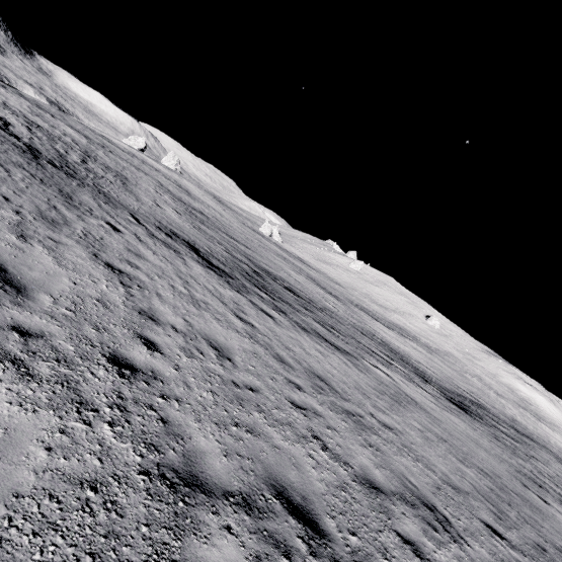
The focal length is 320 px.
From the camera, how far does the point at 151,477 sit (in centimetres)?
361

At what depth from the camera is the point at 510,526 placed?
334 inches

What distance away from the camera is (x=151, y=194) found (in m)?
26.1

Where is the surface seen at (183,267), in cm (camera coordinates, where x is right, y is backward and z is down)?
(-372, -1249, -47)

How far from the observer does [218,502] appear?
3.82 metres

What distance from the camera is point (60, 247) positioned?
302 inches

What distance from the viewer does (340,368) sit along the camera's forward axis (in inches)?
506

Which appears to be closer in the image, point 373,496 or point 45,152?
point 373,496

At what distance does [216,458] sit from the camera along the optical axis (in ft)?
14.7

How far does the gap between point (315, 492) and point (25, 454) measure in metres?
3.99

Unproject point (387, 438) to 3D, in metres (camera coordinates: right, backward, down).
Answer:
(3.00, -8.92, 4.47)

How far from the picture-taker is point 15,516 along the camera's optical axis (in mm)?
2582

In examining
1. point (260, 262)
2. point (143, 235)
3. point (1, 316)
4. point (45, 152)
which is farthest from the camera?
point (260, 262)

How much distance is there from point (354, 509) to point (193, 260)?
11.7m

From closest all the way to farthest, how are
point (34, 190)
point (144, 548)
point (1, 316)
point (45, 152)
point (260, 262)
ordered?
1. point (144, 548)
2. point (1, 316)
3. point (34, 190)
4. point (45, 152)
5. point (260, 262)

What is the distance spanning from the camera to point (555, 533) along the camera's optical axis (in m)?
10.1

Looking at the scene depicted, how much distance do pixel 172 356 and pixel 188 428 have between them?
184 centimetres

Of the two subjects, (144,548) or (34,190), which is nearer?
(144,548)

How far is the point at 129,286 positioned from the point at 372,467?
23.1ft

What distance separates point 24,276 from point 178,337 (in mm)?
2938

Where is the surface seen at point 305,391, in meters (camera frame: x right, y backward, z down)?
(0.65, -8.55, 2.98)

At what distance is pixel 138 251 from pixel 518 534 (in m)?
13.8

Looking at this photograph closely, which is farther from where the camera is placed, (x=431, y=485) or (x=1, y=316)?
(x=431, y=485)
